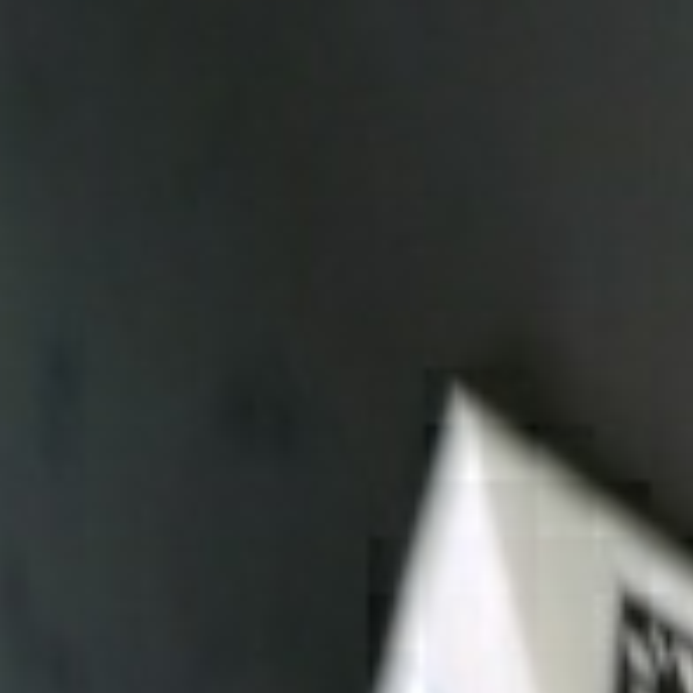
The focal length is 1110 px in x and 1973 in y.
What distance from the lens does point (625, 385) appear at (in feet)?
0.763

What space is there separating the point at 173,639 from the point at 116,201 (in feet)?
0.170

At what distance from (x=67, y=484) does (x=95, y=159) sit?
38 millimetres

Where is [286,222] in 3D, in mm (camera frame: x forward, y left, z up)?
(222, 12, 14)

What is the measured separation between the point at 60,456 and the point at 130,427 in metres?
0.015

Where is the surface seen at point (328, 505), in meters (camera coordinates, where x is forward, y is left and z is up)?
(0.227, 0.004, -0.018)

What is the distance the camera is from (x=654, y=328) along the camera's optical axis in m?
0.232

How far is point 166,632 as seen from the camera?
0.750 ft

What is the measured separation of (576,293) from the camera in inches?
9.07

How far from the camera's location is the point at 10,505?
0.222 metres

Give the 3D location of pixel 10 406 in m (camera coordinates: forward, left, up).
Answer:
(0.220, 0.067, -0.007)

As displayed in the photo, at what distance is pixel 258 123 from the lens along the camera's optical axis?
8.60 inches

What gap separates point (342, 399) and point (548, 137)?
1.95 inches

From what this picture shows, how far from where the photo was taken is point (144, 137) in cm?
21.7

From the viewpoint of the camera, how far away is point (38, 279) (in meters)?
0.218

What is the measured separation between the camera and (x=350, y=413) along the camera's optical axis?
0.744ft

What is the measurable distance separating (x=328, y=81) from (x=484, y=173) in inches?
1.28

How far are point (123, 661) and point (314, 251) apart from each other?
0.062 metres
